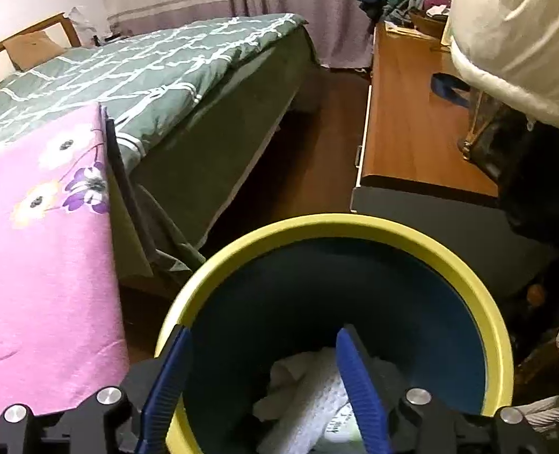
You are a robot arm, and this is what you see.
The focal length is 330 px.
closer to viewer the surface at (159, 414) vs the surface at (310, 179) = the surface at (159, 414)
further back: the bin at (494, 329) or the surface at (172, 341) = the bin at (494, 329)
